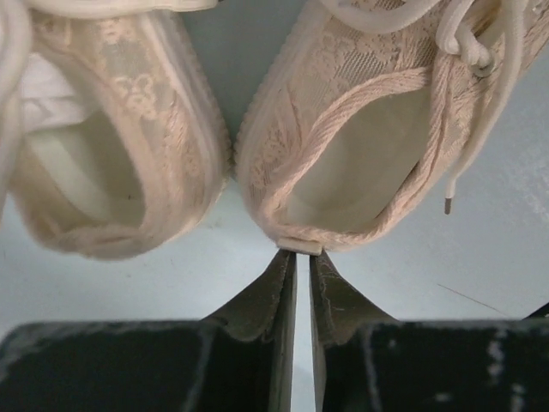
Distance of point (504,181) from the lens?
Maybe 21 cm.
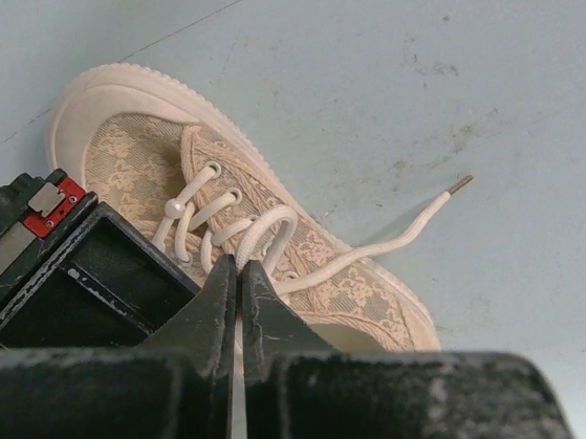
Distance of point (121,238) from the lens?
Maybe 13 cm.
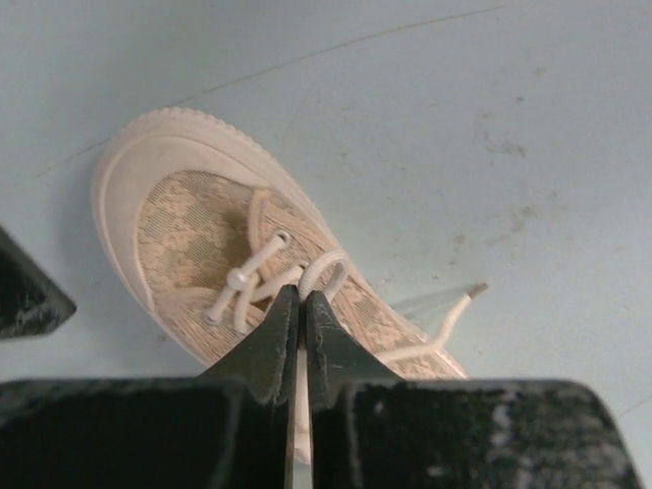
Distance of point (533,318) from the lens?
Maybe 26 cm.
